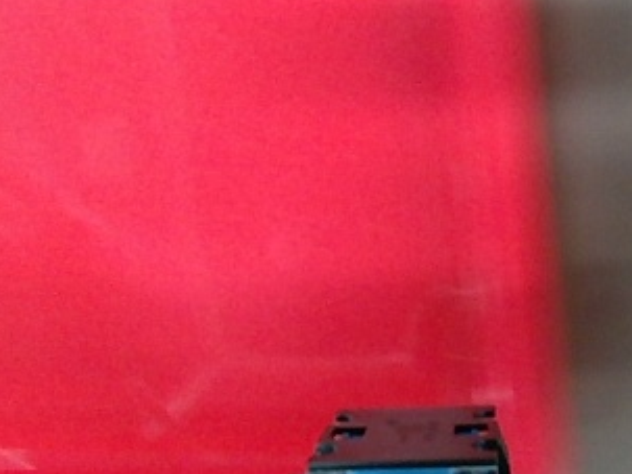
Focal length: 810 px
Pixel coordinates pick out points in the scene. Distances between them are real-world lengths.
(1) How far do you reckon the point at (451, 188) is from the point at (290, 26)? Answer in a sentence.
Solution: The point at (451, 188) and the point at (290, 26) sit about 7.3 cm from each other.
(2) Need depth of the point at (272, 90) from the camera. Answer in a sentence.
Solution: The estimated depth of the point at (272, 90) from the camera is 26.9 cm.
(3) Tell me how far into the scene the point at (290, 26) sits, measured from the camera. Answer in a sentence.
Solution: By my estimate, the point at (290, 26) is 25.8 cm from the camera.
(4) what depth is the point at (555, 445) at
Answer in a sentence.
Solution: Along the camera's viewing axis, the point at (555, 445) is 29.3 cm out.
